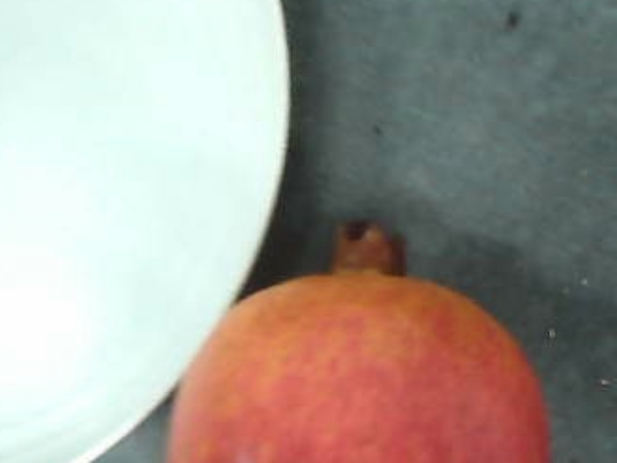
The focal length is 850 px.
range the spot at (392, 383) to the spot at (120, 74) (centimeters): 12.9
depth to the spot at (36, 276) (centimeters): 22.3
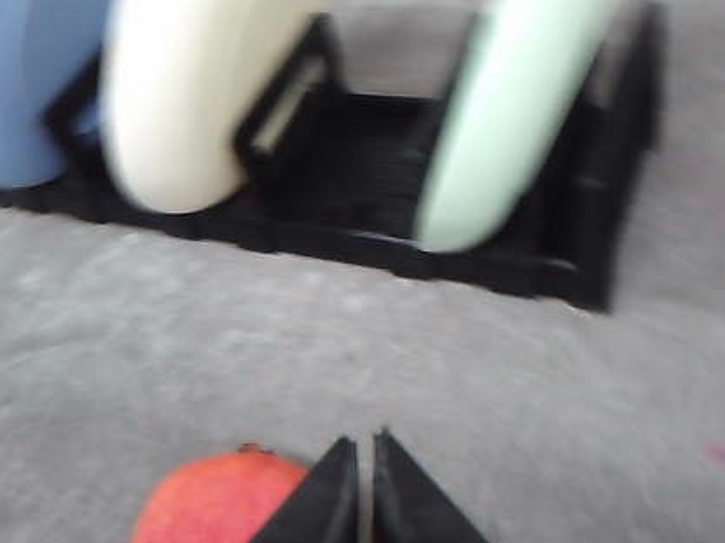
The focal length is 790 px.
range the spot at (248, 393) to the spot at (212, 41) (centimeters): 15.7
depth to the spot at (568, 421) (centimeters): 31.8
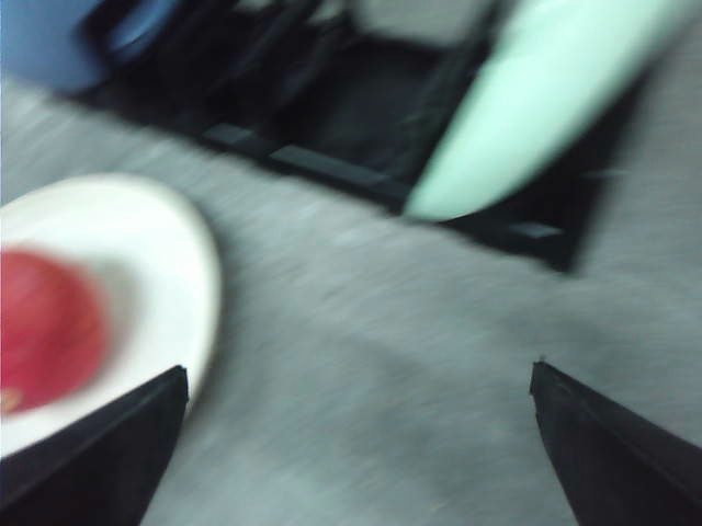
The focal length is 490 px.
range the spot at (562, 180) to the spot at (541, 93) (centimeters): 9.1
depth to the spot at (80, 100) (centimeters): 35.5
